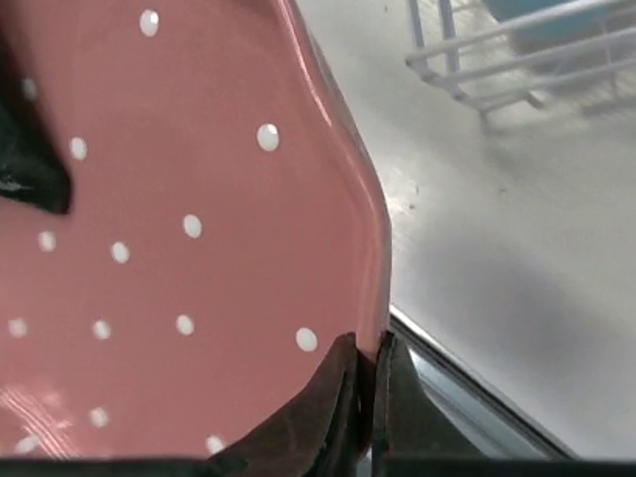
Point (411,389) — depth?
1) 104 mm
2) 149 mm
1)
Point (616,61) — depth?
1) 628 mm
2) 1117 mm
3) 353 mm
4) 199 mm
3)
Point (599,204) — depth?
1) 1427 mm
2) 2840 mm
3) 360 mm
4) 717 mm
3)
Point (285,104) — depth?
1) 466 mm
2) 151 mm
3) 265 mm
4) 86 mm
2)
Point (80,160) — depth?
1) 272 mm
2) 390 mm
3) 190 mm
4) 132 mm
3)
